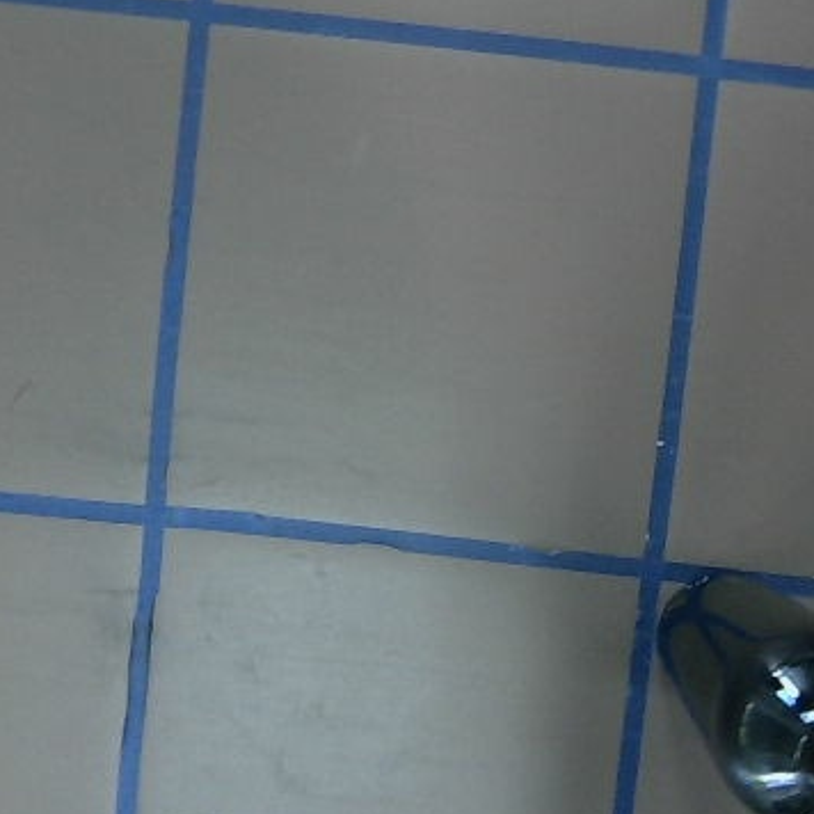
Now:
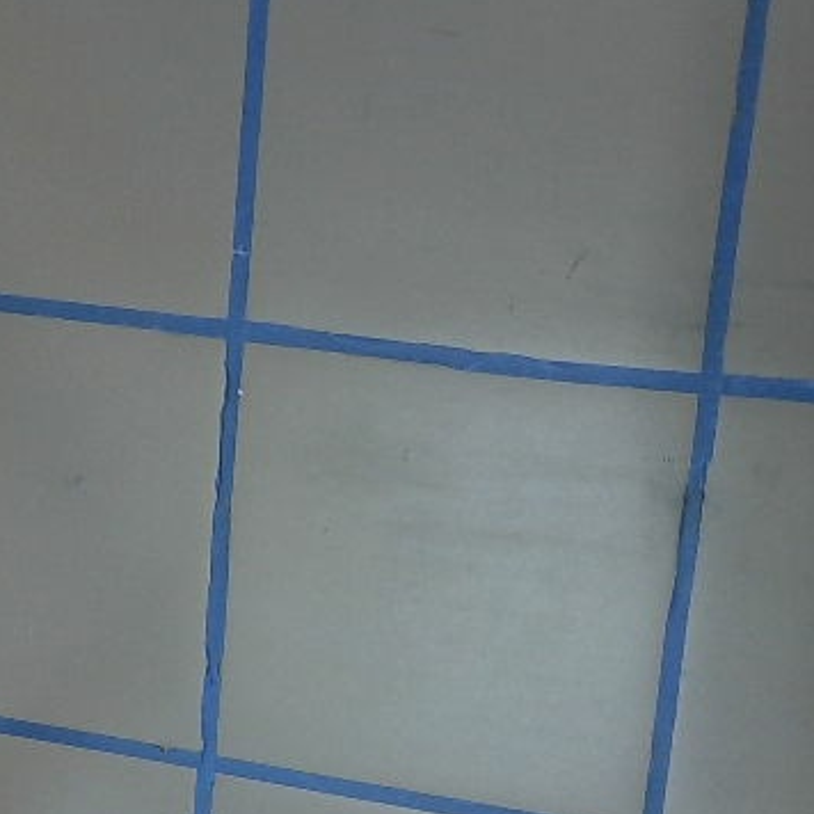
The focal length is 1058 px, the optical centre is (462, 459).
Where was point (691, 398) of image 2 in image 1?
[136, 530]
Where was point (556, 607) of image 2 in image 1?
[6, 744]
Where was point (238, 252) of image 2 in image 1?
out of view
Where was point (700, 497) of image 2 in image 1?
[147, 628]
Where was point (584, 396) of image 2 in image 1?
[29, 527]
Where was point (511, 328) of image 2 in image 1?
out of view
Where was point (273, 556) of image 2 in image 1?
out of view
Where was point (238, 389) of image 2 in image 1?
out of view
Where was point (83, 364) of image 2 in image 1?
out of view
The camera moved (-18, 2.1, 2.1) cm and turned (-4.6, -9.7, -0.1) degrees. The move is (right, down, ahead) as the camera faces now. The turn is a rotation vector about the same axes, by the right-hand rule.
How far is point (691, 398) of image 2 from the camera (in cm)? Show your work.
In image 1: (136, 530)
Lens distortion: small
Without the rotation = (136, 530) rotated by (4.6, 9.7, 0.1) degrees = (325, 443)
Parallax in x = 325 − 691 = -366 px
Pixels from centre = 325 − 462 = -137 px
Depth = (focal length × move right − pixels from centre × move ahead) / parallax = (1058 × (-18) − (-137) × 2.1) / (-366) = (-19044 − (-287.7)) / (-366) = -18756.3 / (-366) = 51.2 cm
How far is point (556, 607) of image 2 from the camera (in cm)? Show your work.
In image 1: (6, 744)
Lens distortion: small
Without the rotation = (6, 744) rotated by (4.6, 9.7, 0.1) degrees = (211, 641)
Parallax in x = 211 − 556 = -345 px
Pixels from centre = 211 − 462 = -251 px
Depth = (focal length × move right − pixels from centre × move ahead) / parallax = (1058 × (-18) − (-251) × 2.1) / (-345) = (-19044 − (-527.1)) / (-345) = -18516.9 / (-345) = 53.7 cm
